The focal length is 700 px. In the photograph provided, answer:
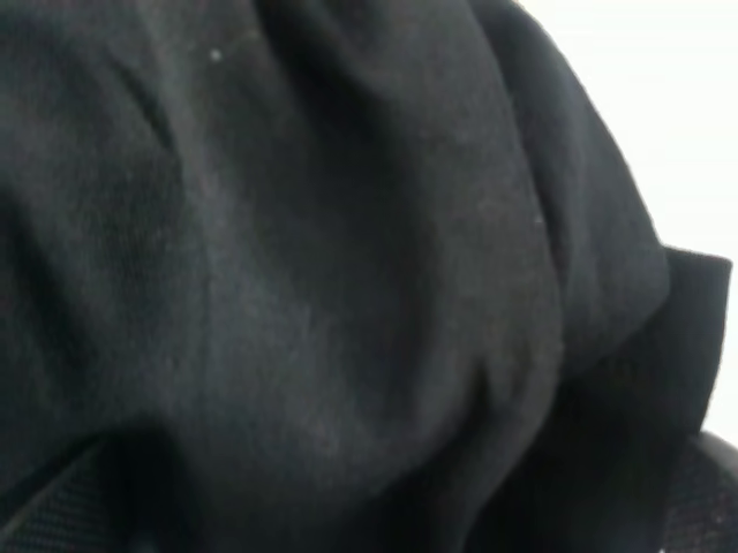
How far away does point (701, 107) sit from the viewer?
139 mm

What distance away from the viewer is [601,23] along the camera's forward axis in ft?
0.44

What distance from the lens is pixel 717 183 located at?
0.14 m

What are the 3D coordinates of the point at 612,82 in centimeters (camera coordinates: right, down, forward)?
(4.7, -3.8, 13.7)

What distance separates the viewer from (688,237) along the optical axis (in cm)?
14.6

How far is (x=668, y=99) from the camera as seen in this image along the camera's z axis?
0.14 m

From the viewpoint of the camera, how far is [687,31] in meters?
0.13

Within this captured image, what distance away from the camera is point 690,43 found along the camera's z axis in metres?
0.14

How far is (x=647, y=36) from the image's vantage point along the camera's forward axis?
13.4 cm

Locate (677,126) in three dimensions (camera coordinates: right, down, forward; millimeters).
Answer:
(60, -30, 139)

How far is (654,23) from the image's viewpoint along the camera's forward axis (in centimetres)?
13.4

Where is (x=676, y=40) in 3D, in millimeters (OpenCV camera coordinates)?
(58, -45, 134)
